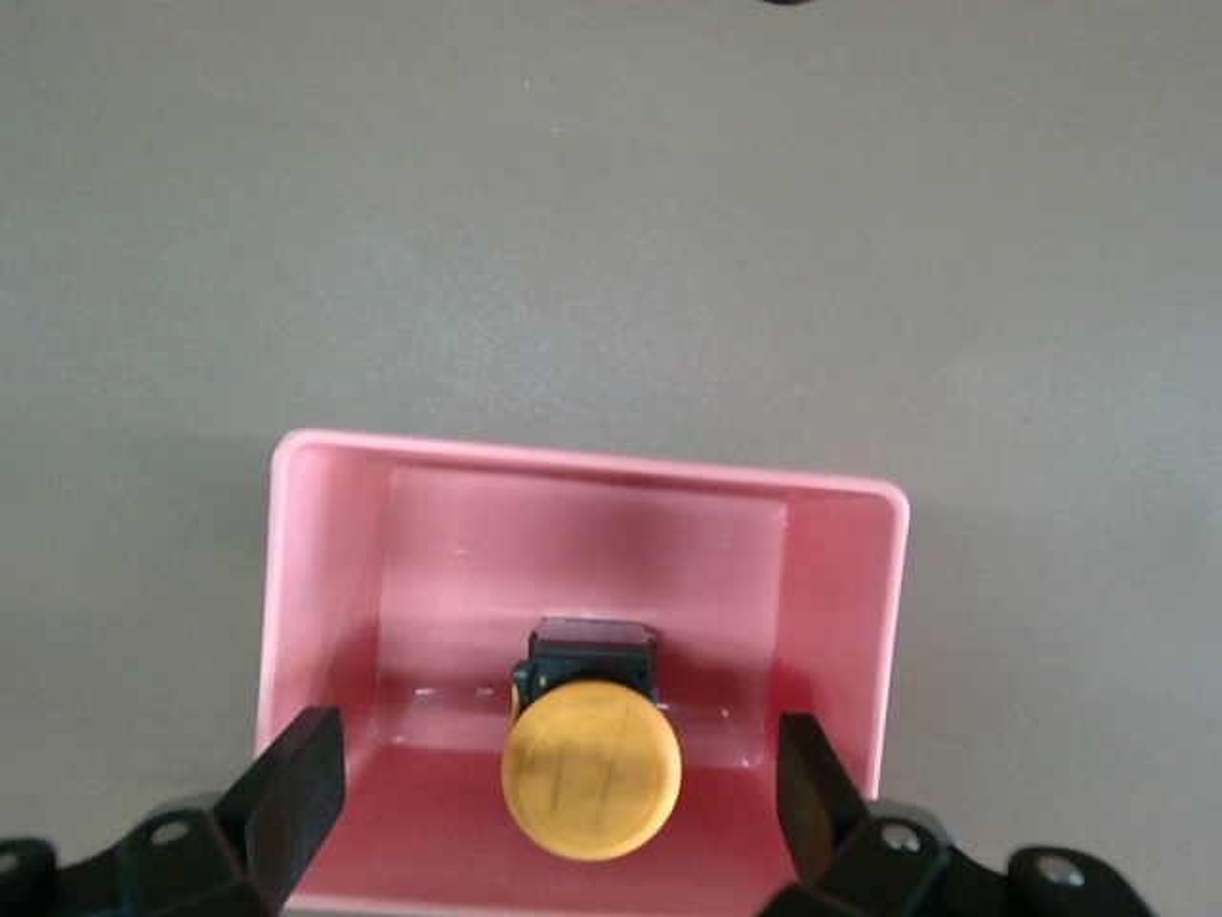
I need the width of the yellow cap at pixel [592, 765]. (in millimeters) 38 millimeters
